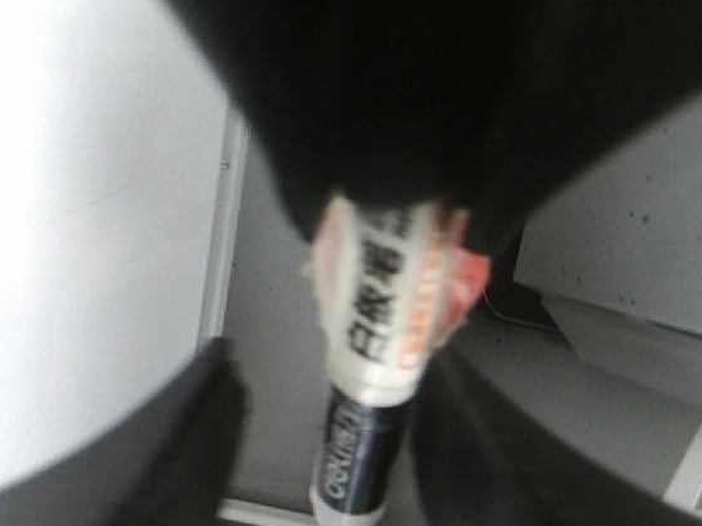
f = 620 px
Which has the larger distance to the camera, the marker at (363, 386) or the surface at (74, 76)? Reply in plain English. Out of the marker at (363, 386) and the surface at (74, 76), the one further from the camera is the surface at (74, 76).
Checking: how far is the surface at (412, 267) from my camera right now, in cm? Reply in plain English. The camera sees the surface at (412, 267) at a depth of 8.0cm.
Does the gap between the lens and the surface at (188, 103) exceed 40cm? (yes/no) No.
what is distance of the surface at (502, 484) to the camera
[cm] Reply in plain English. The surface at (502, 484) lies at roughly 8.3cm from the camera.
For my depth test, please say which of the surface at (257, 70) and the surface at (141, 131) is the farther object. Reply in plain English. Of the surface at (257, 70) and the surface at (141, 131), the one farther from the camera is the surface at (141, 131).
